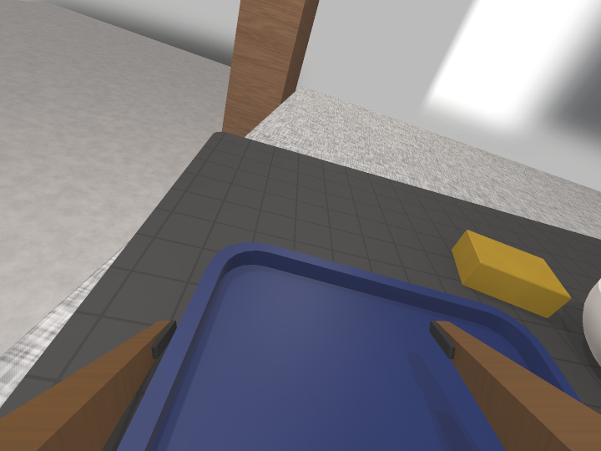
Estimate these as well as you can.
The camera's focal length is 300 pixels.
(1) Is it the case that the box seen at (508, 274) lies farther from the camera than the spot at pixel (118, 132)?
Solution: no
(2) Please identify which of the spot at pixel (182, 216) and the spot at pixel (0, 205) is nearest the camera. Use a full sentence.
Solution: Weighing the spot at pixel (182, 216) against the spot at pixel (0, 205) for camera distance, the nearer is the spot at pixel (182, 216).
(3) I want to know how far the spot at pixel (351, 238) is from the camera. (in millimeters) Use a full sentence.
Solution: The camera is separated from the spot at pixel (351, 238) by 244 millimetres.
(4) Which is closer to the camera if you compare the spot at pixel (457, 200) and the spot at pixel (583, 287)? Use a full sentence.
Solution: Depth-wise, of the spot at pixel (457, 200) and the spot at pixel (583, 287), the nearer is the spot at pixel (583, 287).
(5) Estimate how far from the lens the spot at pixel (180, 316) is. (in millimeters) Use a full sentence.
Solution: Measured from the camera, the spot at pixel (180, 316) is 146 millimetres away.
